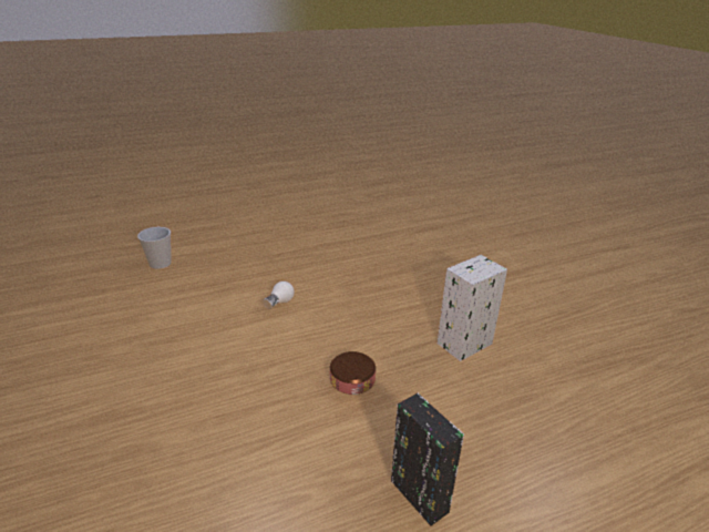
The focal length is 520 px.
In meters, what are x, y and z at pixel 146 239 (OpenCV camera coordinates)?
(-0.517, -0.065, 1.282)

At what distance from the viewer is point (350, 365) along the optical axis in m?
0.94

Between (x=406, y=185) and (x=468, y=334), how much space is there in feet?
2.90

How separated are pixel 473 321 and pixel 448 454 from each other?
365mm

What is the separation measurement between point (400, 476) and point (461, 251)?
29.79 inches

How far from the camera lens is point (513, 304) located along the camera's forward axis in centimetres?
117.5

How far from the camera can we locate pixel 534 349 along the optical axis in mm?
1041

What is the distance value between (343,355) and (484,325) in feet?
0.92

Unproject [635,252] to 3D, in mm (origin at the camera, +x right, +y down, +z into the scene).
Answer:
(759, -37, 1393)

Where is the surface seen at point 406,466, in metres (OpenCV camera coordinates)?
(0.072, 0.280, 0.721)

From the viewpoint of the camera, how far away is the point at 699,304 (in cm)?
118.8

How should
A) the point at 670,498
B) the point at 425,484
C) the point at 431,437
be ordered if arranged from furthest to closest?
the point at 670,498, the point at 425,484, the point at 431,437

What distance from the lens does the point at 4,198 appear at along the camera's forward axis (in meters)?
1.61

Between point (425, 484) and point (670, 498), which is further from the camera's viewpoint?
point (670, 498)

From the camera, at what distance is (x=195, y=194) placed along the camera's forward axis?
1669 mm

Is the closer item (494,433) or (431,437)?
(431,437)

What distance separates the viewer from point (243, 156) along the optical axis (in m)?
1.98

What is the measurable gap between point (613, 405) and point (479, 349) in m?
0.25

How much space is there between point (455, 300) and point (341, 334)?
25.4 centimetres

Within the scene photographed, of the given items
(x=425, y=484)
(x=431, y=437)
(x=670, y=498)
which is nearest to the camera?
(x=431, y=437)

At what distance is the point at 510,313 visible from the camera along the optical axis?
3.759ft

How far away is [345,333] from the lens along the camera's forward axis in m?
1.08

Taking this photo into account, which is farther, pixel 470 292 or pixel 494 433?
pixel 470 292
